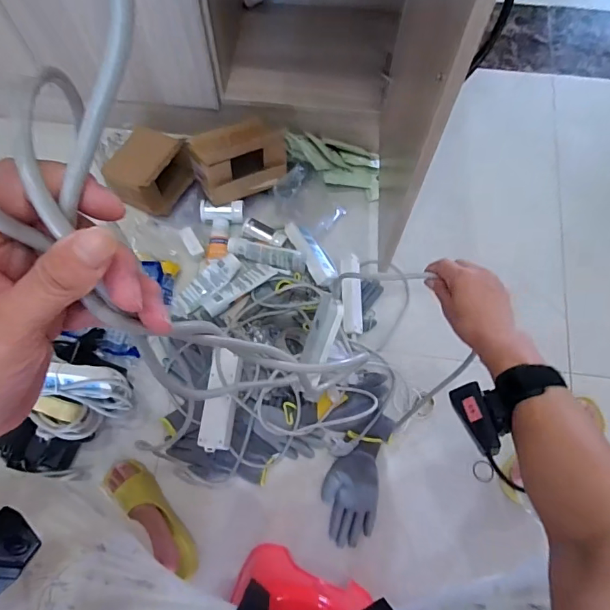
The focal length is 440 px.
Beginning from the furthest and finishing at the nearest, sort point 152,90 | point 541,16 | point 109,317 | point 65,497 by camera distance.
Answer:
point 541,16 → point 152,90 → point 65,497 → point 109,317

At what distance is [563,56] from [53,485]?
151.4cm

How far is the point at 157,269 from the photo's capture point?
3.200ft

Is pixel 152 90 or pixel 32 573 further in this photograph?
pixel 152 90

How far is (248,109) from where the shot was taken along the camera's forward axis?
106.2 cm

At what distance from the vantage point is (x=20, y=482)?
401 millimetres

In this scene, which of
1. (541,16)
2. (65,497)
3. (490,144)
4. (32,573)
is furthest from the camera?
(541,16)

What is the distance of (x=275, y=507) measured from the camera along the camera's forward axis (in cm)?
79.7

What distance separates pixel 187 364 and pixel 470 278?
0.594 meters

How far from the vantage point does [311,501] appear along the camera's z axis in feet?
2.641

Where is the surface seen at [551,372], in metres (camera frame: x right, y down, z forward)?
(0.224, 0.064, 0.405)

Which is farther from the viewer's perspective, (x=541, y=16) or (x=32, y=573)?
(x=541, y=16)

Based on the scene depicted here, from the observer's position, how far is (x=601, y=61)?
49.67 inches

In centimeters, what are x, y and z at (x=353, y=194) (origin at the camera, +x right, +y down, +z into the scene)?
(11.3, -25.3, 108.3)

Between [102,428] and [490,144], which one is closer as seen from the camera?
[102,428]

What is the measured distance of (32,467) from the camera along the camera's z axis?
779 mm

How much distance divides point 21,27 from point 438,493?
3.896ft

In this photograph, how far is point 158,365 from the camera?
2.948ft

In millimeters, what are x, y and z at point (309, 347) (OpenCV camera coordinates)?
(7, 74, 729)

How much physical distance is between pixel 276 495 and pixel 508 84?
1115 millimetres

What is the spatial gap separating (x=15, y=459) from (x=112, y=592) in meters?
0.515

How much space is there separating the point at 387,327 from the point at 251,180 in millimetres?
443

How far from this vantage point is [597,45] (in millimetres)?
1295
